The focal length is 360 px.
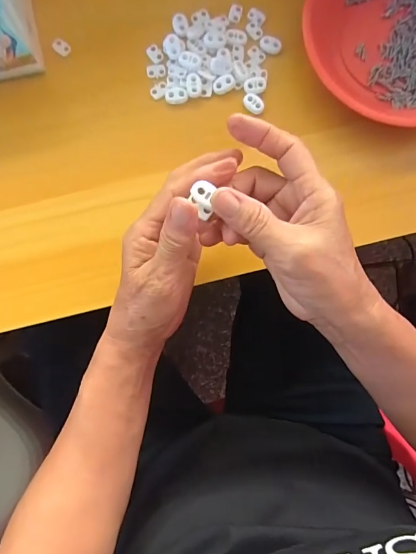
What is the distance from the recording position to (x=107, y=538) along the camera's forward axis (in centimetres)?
28.6

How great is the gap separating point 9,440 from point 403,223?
25.92 inches

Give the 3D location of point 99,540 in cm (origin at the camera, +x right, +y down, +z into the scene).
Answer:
(-8.4, 20.5, 27.9)

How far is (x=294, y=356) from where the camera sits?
488mm

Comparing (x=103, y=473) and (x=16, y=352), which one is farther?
(x=16, y=352)

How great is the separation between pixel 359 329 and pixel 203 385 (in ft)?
2.154

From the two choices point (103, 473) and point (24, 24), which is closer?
point (103, 473)

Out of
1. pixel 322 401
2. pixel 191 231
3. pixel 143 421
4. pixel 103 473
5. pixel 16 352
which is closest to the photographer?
pixel 191 231

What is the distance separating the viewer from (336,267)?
226mm

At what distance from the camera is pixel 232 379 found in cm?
51.6

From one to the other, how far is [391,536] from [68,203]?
0.346 metres

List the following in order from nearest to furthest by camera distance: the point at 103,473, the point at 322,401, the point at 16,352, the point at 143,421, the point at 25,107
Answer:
the point at 103,473, the point at 143,421, the point at 25,107, the point at 322,401, the point at 16,352

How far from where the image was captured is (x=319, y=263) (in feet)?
0.725

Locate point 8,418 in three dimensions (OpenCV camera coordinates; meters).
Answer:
(-0.332, 0.234, 0.598)

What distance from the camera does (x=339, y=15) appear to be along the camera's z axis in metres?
0.361

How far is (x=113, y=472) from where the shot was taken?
0.283 meters

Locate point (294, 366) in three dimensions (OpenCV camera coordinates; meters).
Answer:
(0.117, 0.122, 0.487)

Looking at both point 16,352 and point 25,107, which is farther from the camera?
point 16,352

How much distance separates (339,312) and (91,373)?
192 millimetres

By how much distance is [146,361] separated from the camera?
29.1 cm

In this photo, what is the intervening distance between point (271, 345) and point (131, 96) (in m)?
0.350

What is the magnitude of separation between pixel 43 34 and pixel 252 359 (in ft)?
1.466

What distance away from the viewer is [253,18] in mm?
368
